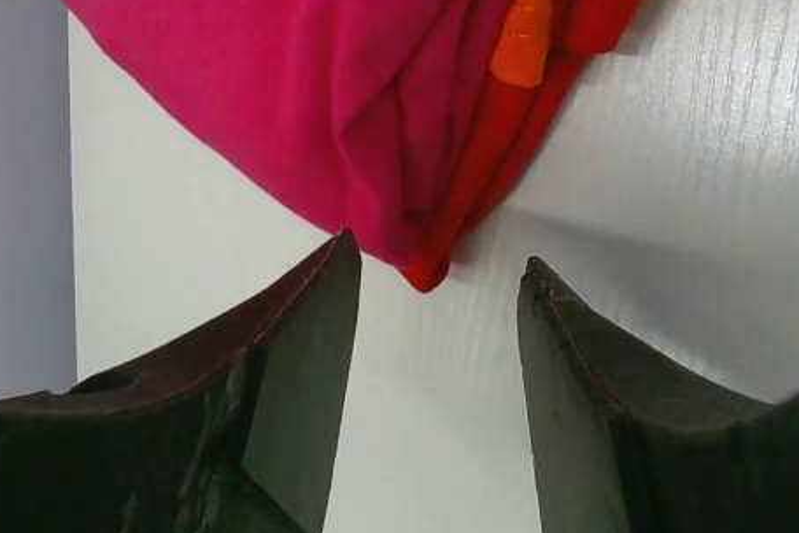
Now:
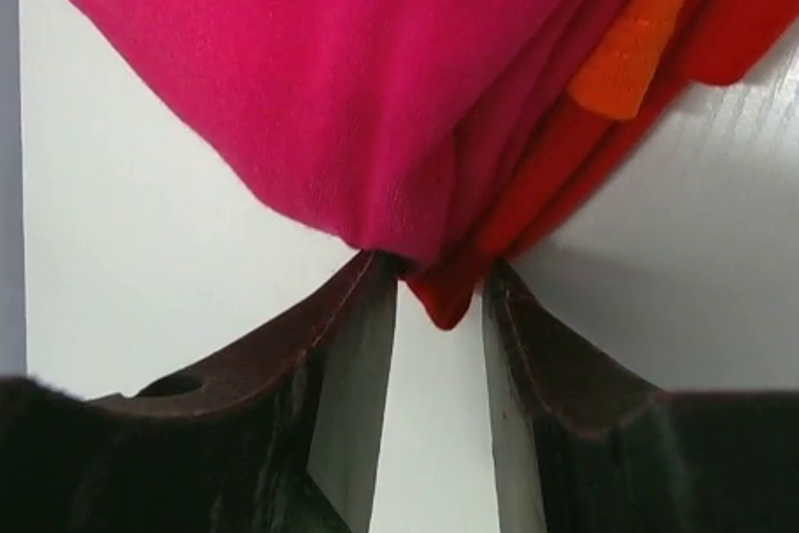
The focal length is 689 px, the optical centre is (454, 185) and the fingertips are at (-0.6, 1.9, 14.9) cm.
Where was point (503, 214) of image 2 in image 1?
[462, 182]
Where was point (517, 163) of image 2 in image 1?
[464, 140]
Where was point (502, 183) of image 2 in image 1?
[456, 153]
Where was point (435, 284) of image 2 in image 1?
[419, 259]
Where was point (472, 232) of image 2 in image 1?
[439, 202]
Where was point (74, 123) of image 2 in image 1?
[118, 171]
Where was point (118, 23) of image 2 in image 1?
[148, 70]
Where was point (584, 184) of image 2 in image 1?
[522, 154]
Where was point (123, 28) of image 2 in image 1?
[152, 73]
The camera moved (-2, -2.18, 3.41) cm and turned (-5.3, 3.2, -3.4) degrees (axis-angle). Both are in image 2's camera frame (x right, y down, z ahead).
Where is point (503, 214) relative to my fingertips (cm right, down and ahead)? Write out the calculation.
Same point in image 1: (462, 182)
Lens distortion: small
Without the rotation = (462, 182) rotated by (5.3, -3.2, 3.4) degrees = (426, 117)
Shift in y = 117 - 214 = -97 px
Pixels from centre = 117 - 185 = -68 px
Depth = (focal length * move down - pixels from centre * move ahead) / shift = (689 * (-2.18) - (-68) * 3.41) / (-97) = (-1502.02 - (-231.88)) / (-97) = -1270.14 / (-97) = 13.1 cm
Right of the camera = (x - centre x) * depth / focal length = (503 - 454) * 13.1 / 689 = 0.9 cm
Down from the camera = (y - centre y) * depth / focal length = (214 - 185) * 13.1 / 689 = 0.6 cm
Offset = (right, down, depth) - fingertips = (0.9, 0.6, 13.1) - (-0.6, 1.9, 14.9) = (1.5, -1.3, -1.8) cm
Between the fingers? no
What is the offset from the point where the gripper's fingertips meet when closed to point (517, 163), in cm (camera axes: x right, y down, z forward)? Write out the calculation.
Same point in image 1: (464, 140)
Lens distortion: small
Without the rotation = (464, 140) rotated by (5.3, -3.2, 3.4) degrees = (430, 75)
Shift in y = 75 - 163 = -88 px
Pixels from centre = 75 - 185 = -110 px
Depth = (focal length * move down - pixels from centre * move ahead) / shift = (689 * (-2.18) - (-110) * 3.41) / (-88) = (-1502.02 - (-375.1)) / (-88) = -1126.92 / (-88) = 12.8 cm
Right of the camera = (x - centre x) * depth / focal length = (517 - 454) * 12.8 / 689 = 1.2 cm
Down from the camera = (y - centre y) * depth / focal length = (163 - 185) * 12.8 / 689 = -0.4 cm
Offset = (right, down, depth) - fingertips = (1.2, -0.4, 12.8) - (-0.6, 1.9, 14.9) = (1.8, -2.3, -2.1) cm
Between the fingers? no
